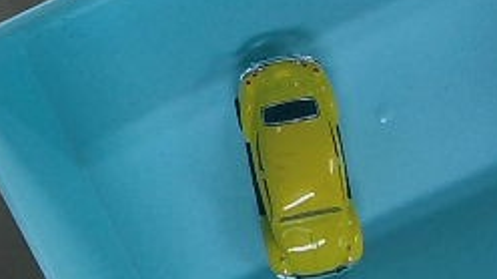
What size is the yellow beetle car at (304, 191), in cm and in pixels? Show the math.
Physical span ~ 10.9 cm
Opposite edges: (275, 58), (323, 276)
Span in pixels = sqrt((323 - 275)**2 + (276 - 58)**2) = 223 px
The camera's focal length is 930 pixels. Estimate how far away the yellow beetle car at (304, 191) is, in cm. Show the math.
Distance = focal length * physical span / span in pixels = 930 * 10.9 / 223 = 45.5 cm
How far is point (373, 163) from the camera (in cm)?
46.6
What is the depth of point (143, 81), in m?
0.465
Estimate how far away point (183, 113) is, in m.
0.466
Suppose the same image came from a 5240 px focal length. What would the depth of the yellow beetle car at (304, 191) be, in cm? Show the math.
Distance = focal length * physical span / span in pixels = 5240 * 10.9 / 223 = 256.1 cm
